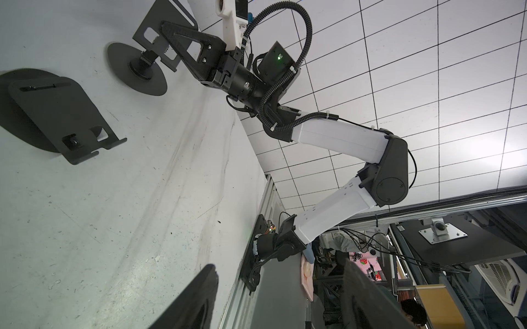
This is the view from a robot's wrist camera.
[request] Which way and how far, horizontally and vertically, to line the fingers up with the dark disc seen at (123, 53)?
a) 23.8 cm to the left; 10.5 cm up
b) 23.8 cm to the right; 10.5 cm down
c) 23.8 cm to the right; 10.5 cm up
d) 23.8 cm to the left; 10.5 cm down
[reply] a
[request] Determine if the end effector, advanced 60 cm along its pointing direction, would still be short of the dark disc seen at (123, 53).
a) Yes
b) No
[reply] b
